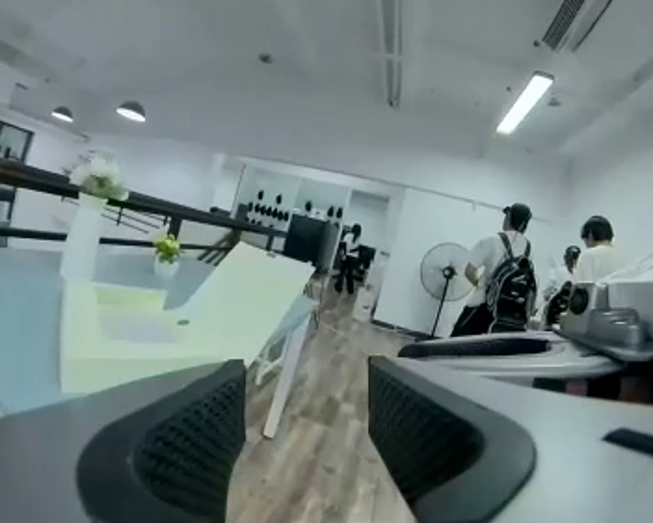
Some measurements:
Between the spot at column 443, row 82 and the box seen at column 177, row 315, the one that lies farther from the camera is the spot at column 443, row 82.
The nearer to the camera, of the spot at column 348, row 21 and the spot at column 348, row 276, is the spot at column 348, row 21.
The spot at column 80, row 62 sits 3.09 meters from the camera.
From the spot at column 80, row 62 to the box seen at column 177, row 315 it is 5.79 meters.
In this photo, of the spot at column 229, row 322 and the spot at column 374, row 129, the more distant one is the spot at column 374, row 129.
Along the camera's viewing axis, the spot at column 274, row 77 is 4.01 meters out.
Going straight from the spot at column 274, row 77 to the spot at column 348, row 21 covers 1.94 meters.
